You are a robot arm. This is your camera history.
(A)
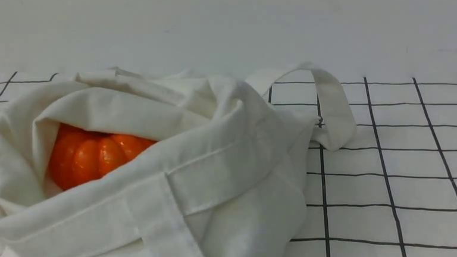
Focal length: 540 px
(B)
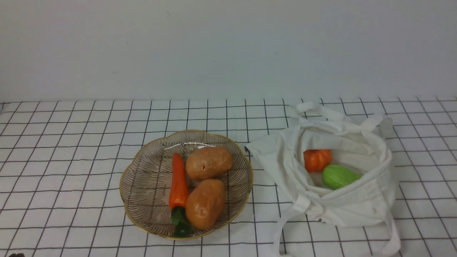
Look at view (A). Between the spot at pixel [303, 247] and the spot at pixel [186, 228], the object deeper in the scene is the spot at pixel [303, 247].
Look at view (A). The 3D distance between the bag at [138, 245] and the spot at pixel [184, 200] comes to 0.034 meters.
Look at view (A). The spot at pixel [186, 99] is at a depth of 0.402 meters.
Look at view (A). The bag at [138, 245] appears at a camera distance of 0.275 meters.
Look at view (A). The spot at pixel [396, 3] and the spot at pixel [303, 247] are 0.279 meters apart.
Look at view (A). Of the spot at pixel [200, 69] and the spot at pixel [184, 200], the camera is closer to the spot at pixel [184, 200].
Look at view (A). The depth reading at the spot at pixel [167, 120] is 0.391 meters.
